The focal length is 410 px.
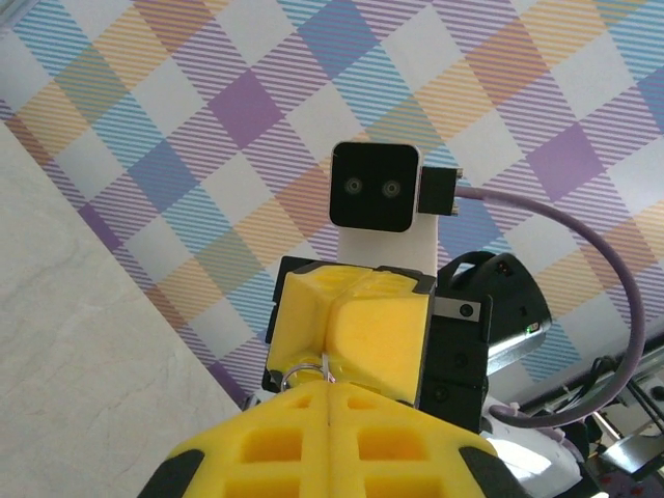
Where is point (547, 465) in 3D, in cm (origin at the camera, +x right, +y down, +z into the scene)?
(20.0, 19.4, 36.4)

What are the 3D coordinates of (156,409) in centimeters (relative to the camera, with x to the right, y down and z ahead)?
(-22.2, 20.8, 52.9)

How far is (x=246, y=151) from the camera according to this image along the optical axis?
2.134ft

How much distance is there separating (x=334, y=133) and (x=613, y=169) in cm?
43.1

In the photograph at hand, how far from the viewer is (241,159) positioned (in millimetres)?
654

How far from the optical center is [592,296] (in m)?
0.666

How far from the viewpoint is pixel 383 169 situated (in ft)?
0.630

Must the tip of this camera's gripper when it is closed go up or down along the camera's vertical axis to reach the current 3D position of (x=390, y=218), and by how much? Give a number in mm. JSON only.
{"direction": "up", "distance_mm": 50}

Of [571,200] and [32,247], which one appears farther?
[571,200]

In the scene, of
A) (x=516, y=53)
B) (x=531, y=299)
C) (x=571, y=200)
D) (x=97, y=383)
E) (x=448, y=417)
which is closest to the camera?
(x=448, y=417)

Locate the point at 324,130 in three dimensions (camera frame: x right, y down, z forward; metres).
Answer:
(-0.003, -0.187, 0.634)

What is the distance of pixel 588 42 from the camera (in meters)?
0.578

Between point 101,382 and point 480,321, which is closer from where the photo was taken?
point 480,321

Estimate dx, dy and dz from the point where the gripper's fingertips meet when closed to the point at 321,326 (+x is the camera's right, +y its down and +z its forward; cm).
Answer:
(-0.2, -1.5, 1.8)

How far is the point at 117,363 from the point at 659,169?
2.705 ft

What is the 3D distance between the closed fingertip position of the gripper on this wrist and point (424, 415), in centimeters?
2.7

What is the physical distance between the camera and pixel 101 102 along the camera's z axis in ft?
2.119

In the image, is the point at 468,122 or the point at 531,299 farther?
the point at 468,122

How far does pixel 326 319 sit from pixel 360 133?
1.836ft

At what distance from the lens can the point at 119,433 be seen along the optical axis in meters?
0.464

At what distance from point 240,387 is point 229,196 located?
0.350 metres

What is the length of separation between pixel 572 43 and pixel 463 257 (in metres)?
0.505

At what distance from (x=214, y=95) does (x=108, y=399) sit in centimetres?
45.3

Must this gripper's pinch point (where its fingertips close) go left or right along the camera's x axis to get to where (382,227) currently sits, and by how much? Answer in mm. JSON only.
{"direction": "right", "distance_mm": 26}

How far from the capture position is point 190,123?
0.645 meters

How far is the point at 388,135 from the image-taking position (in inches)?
24.76

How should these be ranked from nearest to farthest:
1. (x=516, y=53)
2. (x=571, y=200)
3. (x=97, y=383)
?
1. (x=97, y=383)
2. (x=516, y=53)
3. (x=571, y=200)
